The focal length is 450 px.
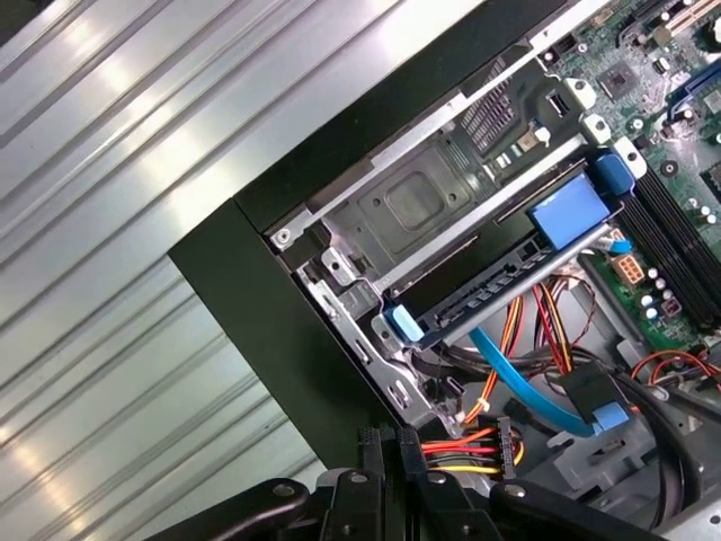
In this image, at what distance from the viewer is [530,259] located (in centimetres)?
19.2

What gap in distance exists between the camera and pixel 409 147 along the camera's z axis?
0.177 m

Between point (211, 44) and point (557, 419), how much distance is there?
1.160ft

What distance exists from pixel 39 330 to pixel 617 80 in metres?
0.492

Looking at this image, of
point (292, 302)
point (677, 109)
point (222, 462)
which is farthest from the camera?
point (222, 462)

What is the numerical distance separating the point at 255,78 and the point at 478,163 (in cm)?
18.5

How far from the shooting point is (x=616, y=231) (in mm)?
314

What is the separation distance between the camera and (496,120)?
0.849 ft

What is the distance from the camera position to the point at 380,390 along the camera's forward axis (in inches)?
7.23

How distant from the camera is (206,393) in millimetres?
366

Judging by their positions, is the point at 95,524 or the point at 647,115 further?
the point at 95,524

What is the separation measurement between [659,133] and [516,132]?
0.489 ft

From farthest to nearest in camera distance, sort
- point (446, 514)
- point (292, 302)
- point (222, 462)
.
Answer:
point (222, 462) > point (292, 302) > point (446, 514)

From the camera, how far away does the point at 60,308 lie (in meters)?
0.369

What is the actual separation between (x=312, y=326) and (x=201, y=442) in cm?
25.1

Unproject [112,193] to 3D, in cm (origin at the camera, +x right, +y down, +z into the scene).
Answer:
(-20.3, -6.8, 36.1)

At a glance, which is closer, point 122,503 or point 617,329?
point 617,329

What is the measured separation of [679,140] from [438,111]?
24.3 centimetres

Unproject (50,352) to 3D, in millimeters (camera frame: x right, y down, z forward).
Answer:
(-262, 64, 371)

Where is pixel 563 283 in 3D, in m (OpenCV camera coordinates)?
(0.145, 0.005, 0.316)

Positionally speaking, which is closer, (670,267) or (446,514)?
(446,514)

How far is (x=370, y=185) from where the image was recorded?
0.341 meters

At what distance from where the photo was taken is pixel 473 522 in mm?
85
